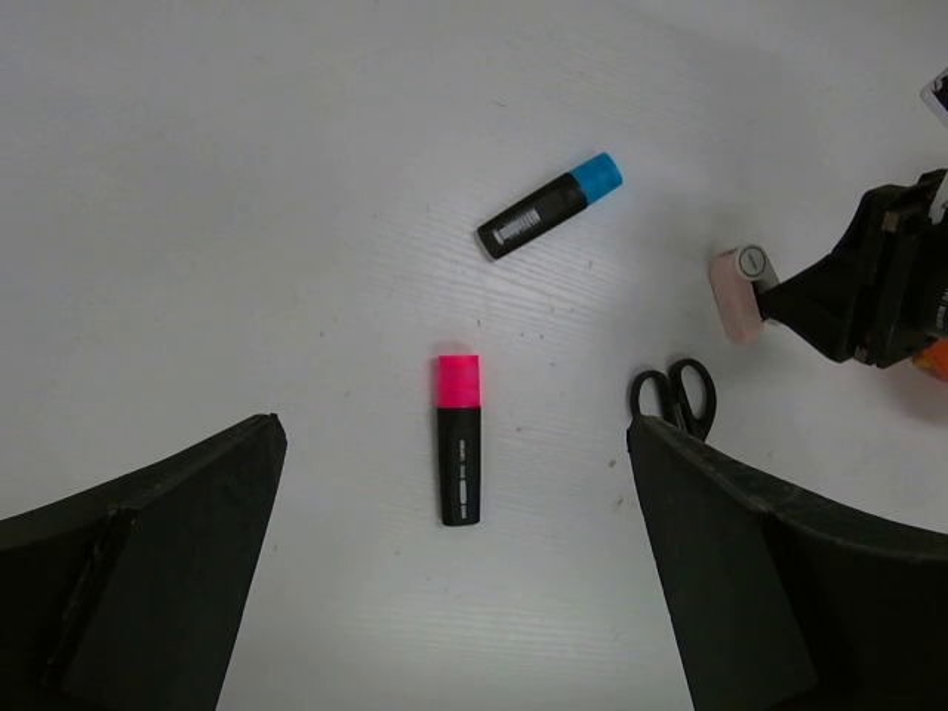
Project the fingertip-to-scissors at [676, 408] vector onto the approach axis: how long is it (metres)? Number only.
0.15
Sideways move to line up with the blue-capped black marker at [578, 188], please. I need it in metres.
right 0.07
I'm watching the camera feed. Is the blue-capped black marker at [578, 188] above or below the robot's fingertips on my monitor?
above
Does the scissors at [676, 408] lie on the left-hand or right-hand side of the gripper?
right
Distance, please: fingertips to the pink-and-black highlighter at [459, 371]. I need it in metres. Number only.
0.20
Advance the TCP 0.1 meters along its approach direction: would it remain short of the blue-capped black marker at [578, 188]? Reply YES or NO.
YES
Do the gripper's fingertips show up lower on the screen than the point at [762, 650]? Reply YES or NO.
NO
